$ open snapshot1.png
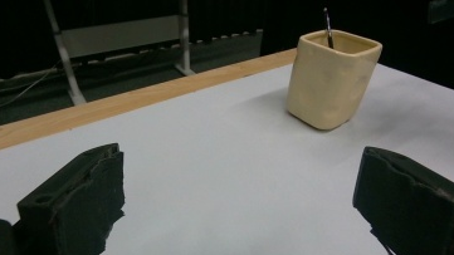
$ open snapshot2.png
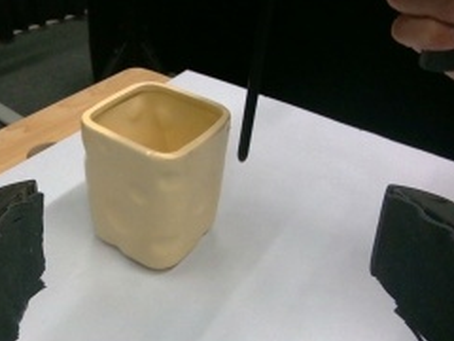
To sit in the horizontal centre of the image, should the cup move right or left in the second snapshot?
Right

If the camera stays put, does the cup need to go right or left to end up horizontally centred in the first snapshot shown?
Left

